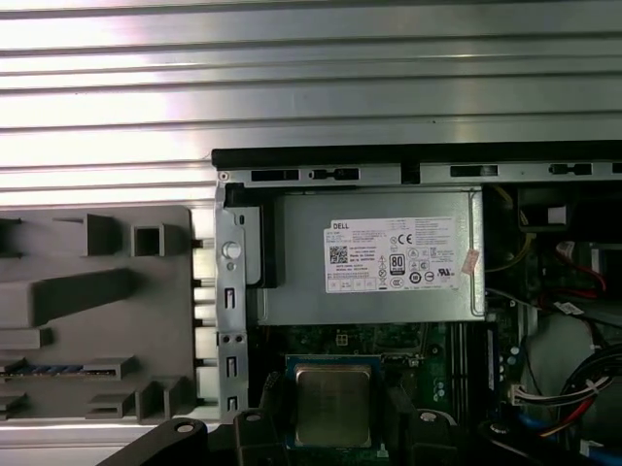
Can you estimate how wide the grey power supply actually is, in inches? Number only.
Answer:
4.3
In this picture, how far from the camera is the grey power supply, in inches? Number only.
Answer:
8.9
